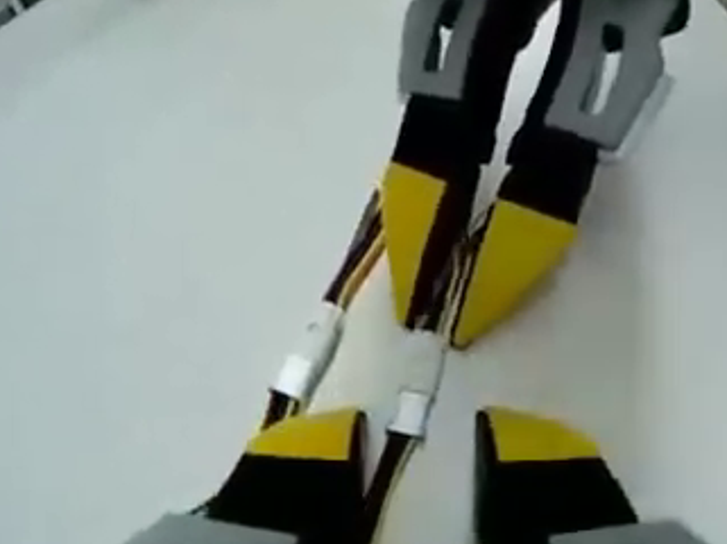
Please give distance of the table at pixel (48, 239) from the spot at (327, 66). Answer in centimetres. Digits only.
19.7

Guess how far the table at pixel (48, 239) is from the lens. Answer in centimetres. Digits only.
21.0

depth from camera for the spot at (21, 162)
Answer in centimetres. Digits only.
27.1

Tell me the distance from the viewpoint to the spot at (189, 488). Answer in centimetres. Digits only.
12.8

Depth of the spot at (164, 291) from the viewer in centimetres? Digits only.
17.9

Which is at less depth: the spot at (327, 66) or the spot at (50, 341)?
spot at (50, 341)

Could you estimate how far the spot at (700, 41) is from the camera in centimetres? Digits only.
26.0

